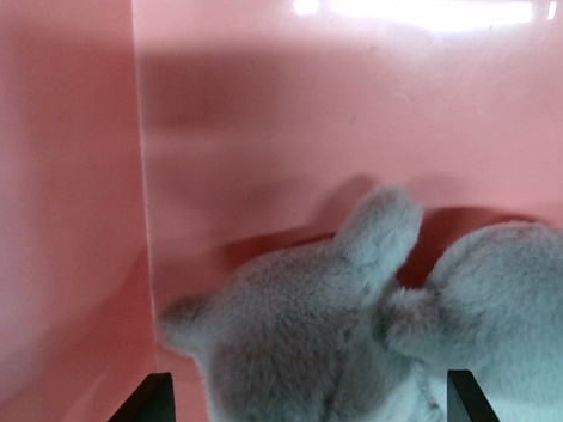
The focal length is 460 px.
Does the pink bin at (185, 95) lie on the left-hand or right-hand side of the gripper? left
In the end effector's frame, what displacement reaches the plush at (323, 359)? 0.5 cm to the right; 1.0 cm up; 0.6 cm back
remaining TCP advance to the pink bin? approximately 3.7 cm
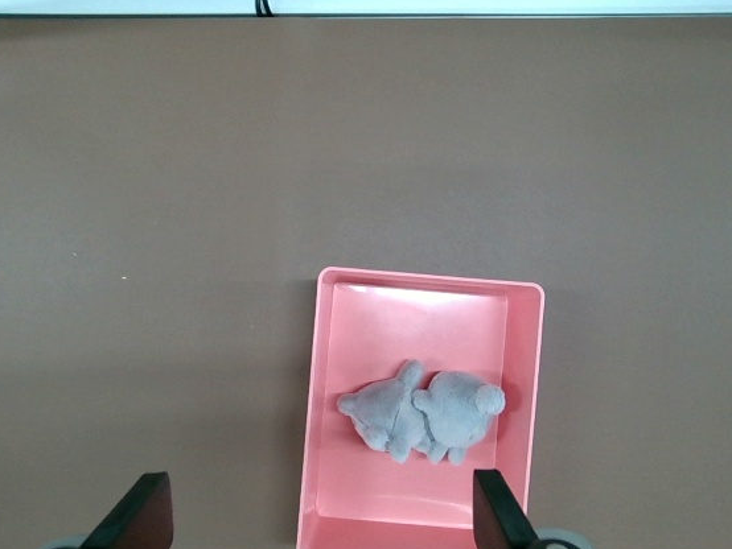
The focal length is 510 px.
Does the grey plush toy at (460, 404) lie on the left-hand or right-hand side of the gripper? right
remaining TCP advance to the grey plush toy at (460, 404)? approximately 39.0 cm
